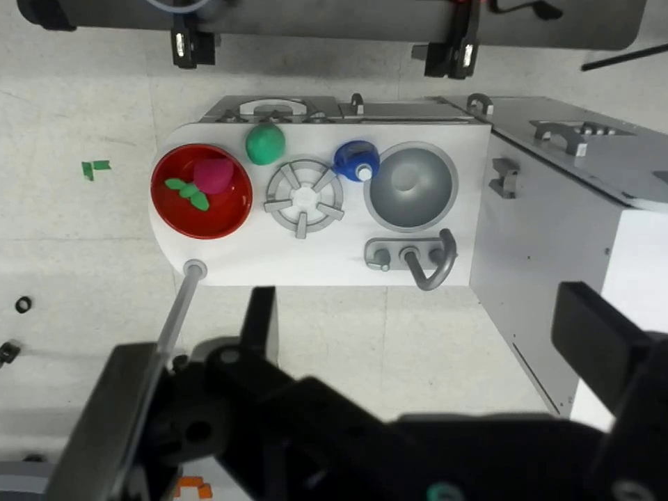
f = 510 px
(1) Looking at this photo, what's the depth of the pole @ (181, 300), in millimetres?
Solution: 833 mm
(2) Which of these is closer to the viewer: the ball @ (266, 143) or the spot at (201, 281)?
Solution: The ball @ (266, 143)
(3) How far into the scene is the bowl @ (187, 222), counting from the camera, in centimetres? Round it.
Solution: 83 cm
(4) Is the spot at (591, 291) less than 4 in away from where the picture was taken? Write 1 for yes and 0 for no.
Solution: 0
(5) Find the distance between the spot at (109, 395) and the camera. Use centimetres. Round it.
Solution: 10 cm
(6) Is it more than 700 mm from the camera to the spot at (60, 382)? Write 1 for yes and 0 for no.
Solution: 1
